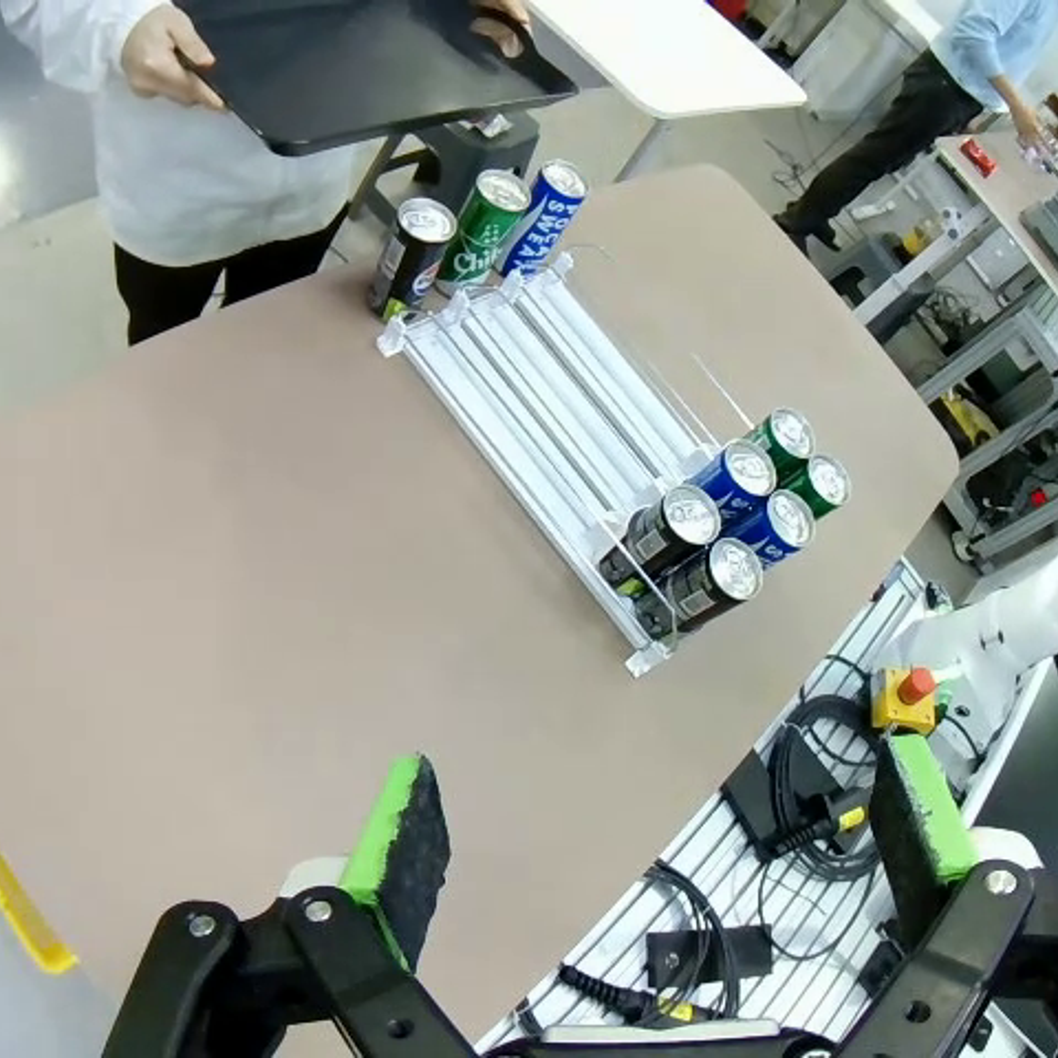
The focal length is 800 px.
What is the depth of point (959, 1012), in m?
0.07
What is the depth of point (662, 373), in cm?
85.5
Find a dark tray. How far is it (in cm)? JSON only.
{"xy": [318, 76], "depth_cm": 59.4}
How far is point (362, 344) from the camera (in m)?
0.68
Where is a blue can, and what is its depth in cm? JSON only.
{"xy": [558, 197], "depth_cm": 71.7}
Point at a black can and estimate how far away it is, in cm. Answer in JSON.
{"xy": [679, 523], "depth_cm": 60.6}
